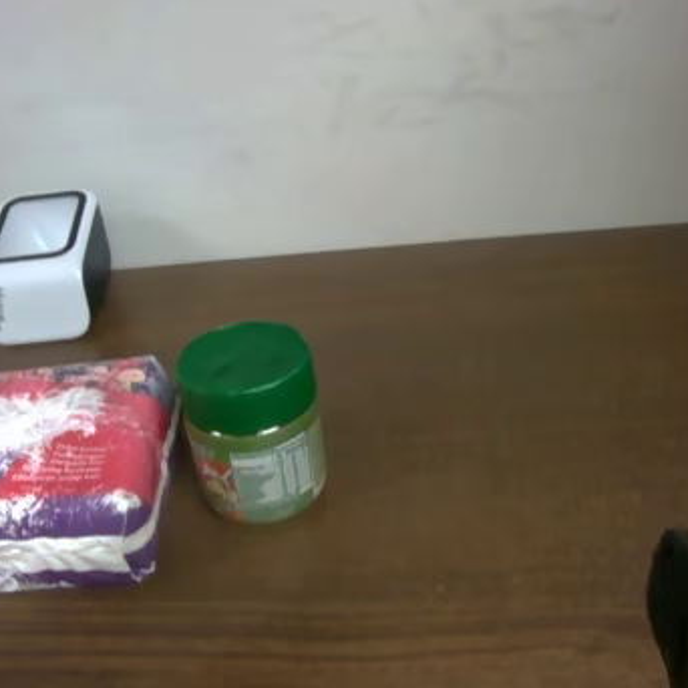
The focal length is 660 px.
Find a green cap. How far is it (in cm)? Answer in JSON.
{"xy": [246, 373], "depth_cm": 30.2}
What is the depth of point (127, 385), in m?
0.355
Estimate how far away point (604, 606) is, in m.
0.274
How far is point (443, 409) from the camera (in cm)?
40.3
